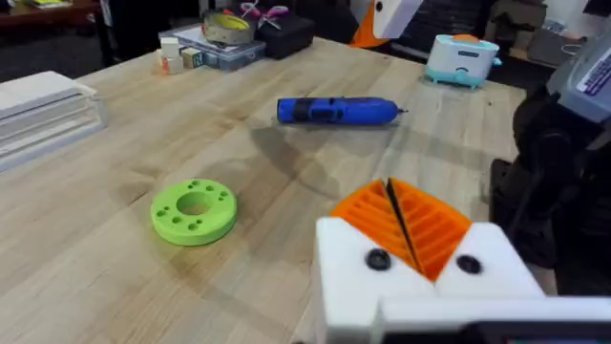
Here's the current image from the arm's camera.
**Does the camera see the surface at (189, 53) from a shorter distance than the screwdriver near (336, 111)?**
No

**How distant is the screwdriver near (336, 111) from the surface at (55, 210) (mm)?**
392 millimetres

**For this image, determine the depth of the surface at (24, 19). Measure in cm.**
115.1 centimetres

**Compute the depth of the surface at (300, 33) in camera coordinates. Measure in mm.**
818 millimetres

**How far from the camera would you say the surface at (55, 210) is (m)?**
0.368 metres

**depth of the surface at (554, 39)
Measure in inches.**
58.1 inches

